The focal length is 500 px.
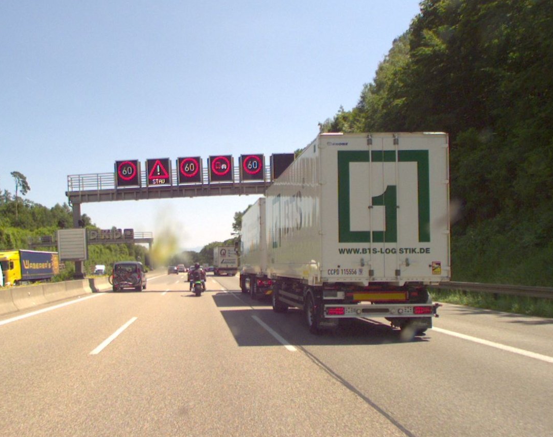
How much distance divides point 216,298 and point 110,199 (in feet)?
37.4

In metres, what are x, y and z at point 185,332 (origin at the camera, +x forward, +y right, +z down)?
(11.13, -2.17, 2.57)

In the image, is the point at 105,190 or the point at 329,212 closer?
the point at 329,212

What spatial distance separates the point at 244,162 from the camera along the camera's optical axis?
30.8m

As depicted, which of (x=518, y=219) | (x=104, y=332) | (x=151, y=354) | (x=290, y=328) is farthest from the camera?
(x=518, y=219)

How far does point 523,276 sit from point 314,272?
46.6 ft

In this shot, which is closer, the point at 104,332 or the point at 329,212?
the point at 329,212

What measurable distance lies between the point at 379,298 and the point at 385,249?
95 centimetres

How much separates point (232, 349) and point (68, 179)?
78.5ft

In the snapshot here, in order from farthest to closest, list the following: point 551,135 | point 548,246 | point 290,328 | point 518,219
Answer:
1. point 551,135
2. point 518,219
3. point 548,246
4. point 290,328

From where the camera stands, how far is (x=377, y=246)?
31.5 feet

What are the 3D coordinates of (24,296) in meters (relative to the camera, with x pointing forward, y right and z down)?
(16.93, -9.35, 2.81)

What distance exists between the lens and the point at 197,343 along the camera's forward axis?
9.55 m

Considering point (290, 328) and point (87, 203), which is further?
point (87, 203)

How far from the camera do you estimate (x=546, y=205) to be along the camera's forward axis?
27.5m

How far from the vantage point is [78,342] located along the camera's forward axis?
9499 mm

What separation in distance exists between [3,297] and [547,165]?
24528mm

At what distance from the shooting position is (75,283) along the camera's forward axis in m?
24.5

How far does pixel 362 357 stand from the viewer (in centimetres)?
834

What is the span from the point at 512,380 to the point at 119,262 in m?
24.7

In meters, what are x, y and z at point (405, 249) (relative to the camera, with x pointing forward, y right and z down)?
(9.69, 2.23, 0.58)

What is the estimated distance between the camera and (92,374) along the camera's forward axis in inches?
256

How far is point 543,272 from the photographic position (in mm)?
20696
